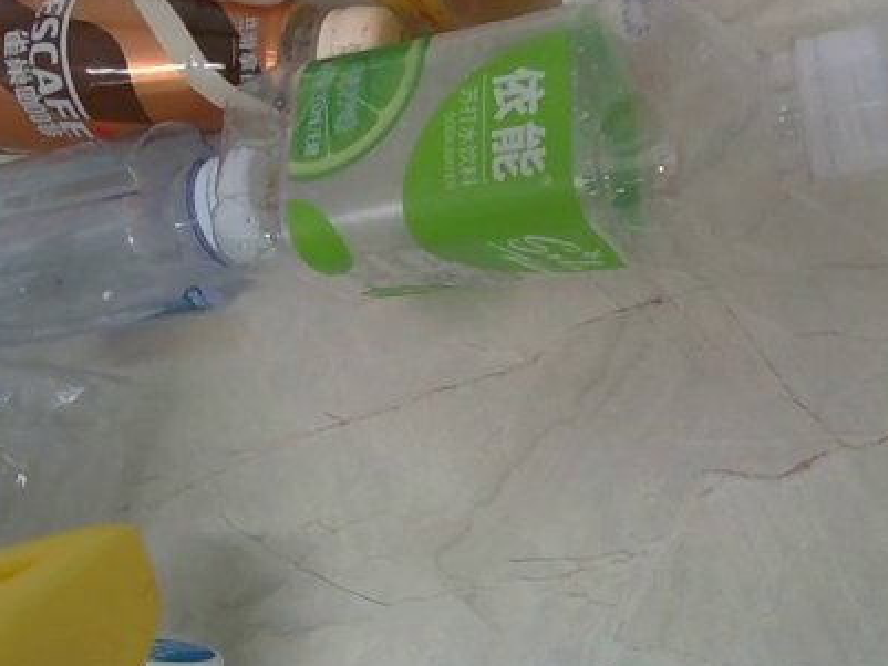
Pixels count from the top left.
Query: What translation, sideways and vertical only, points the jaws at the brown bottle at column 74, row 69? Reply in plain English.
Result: 14.6 centimetres left and 0.6 centimetres up.
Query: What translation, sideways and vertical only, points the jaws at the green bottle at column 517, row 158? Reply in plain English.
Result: 1.3 centimetres left and 0.6 centimetres up.
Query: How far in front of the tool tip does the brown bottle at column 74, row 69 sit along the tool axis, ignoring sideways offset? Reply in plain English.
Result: It's 17.8 centimetres.
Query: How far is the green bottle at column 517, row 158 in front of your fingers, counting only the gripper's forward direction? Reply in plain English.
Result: 10.7 centimetres from the fingertips.
